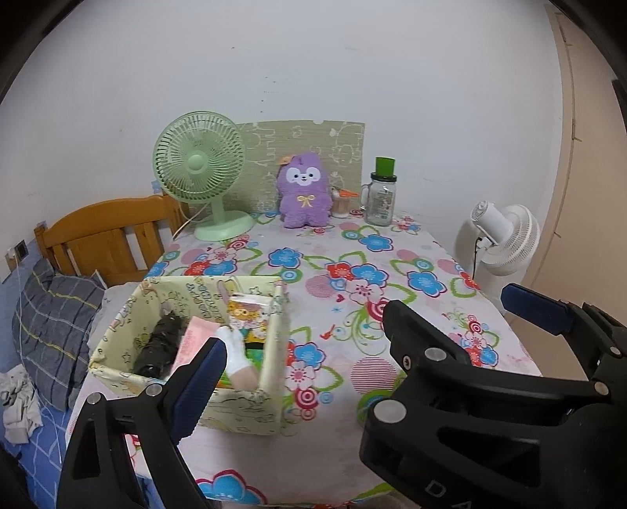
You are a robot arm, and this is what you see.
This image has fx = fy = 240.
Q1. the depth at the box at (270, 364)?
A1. about 0.180 metres

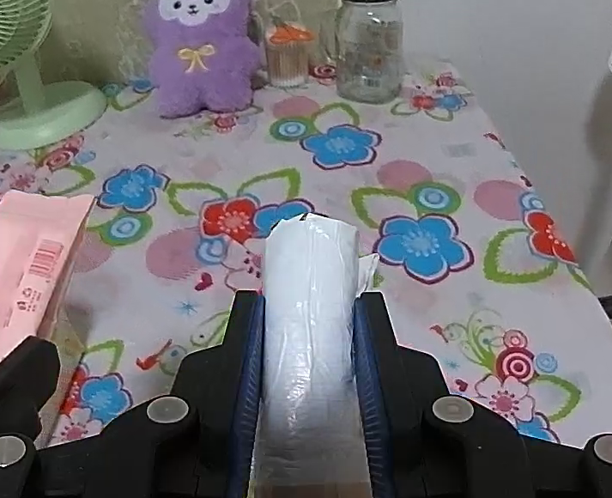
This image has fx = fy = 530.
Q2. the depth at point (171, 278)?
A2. about 0.410 metres

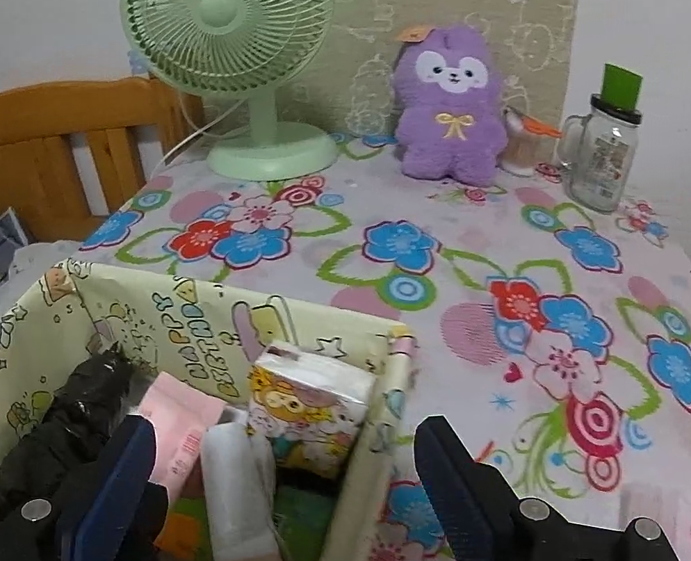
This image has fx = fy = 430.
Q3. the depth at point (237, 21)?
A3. about 0.342 metres

